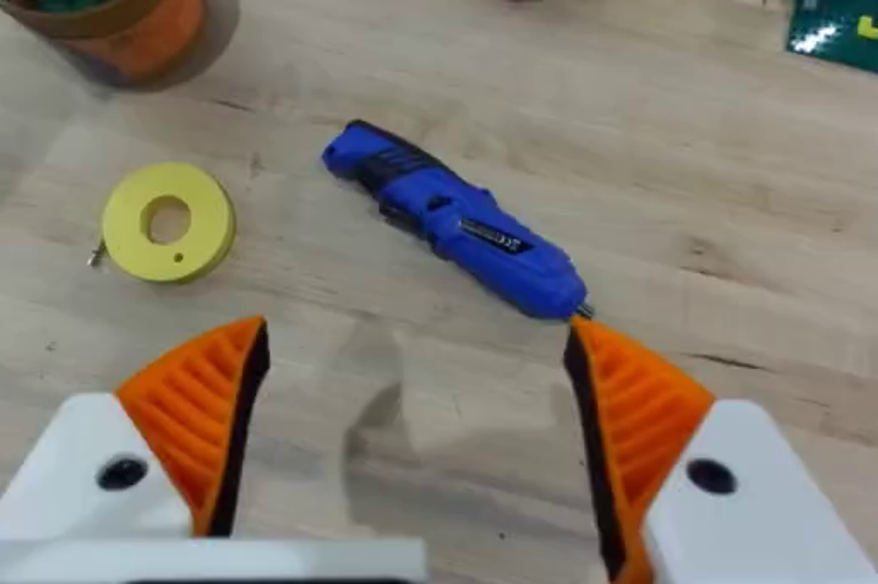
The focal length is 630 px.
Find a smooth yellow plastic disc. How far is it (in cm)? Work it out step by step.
Location: (175, 262)
Edge pixels: (103, 221), (234, 221)
Apparent span = 234 - 103 = 131 px
Actual span ≈ 9.3 cm
Distance from the camera = focal length × actual span / apparent span = 630 × 9.3 / 131 = 44.7 cm
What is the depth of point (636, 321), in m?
0.447
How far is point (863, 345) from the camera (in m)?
0.443
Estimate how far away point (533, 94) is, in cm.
48.2
